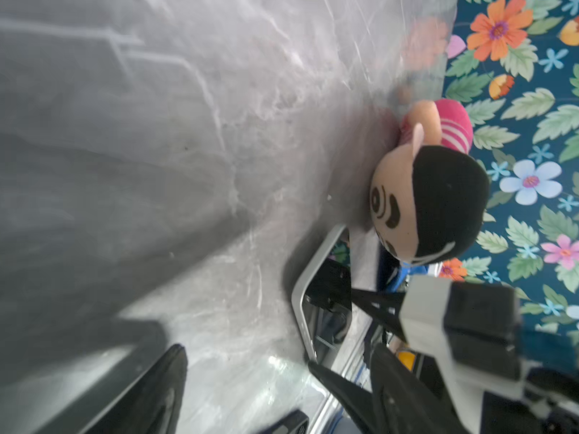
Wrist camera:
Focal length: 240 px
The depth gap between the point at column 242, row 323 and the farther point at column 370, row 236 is 160 millimeters.
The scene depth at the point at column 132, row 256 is 81 millimeters.
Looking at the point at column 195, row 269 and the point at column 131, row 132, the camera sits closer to the point at column 131, row 132.
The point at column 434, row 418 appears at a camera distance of 69 millimeters.
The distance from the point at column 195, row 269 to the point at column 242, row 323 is 49 millimeters.
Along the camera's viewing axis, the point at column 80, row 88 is 63 millimeters out.
